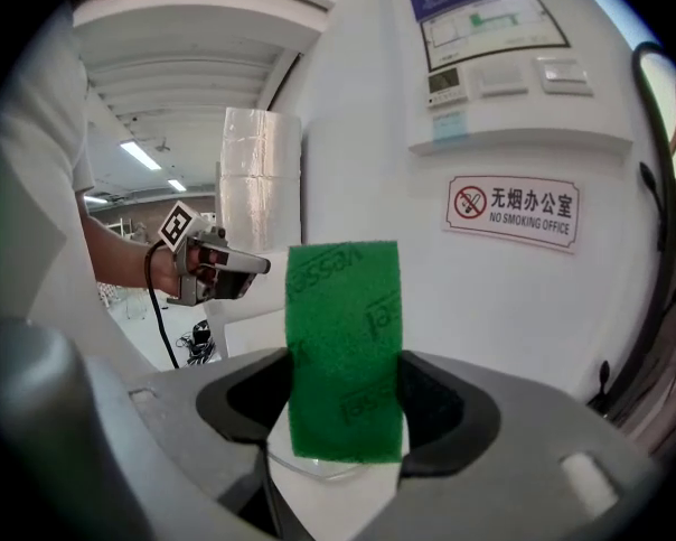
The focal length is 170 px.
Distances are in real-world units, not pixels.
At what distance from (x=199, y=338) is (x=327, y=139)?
2.472m

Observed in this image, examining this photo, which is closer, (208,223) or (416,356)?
(416,356)

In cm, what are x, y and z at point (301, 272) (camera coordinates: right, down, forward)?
(-2.1, 0.1, 9.7)

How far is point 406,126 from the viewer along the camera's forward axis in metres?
0.297

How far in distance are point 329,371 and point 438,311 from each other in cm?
35.9

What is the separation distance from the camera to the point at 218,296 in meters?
0.266

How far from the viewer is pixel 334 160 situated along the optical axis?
1.959 feet

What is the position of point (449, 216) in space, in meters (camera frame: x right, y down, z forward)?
(0.238, -0.115, 0.311)

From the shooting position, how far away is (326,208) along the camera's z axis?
683mm

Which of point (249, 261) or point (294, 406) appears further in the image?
point (249, 261)

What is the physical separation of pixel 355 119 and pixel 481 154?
44.4 cm

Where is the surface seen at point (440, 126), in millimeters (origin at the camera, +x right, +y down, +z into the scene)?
(201, -286, 238)

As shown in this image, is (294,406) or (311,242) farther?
(311,242)

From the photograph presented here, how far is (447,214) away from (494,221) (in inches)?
3.91

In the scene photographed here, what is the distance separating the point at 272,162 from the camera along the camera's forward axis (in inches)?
26.84

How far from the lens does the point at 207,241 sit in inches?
8.73

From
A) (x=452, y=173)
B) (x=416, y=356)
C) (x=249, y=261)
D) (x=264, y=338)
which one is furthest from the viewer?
(x=264, y=338)

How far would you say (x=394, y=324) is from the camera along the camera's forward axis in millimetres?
90

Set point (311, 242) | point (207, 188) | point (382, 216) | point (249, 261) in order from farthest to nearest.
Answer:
point (207, 188) → point (311, 242) → point (382, 216) → point (249, 261)

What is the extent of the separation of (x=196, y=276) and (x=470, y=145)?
548 mm

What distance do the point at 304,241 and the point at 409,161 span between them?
63.9 centimetres

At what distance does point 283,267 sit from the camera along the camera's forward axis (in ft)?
2.501

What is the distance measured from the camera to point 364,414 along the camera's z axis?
82mm
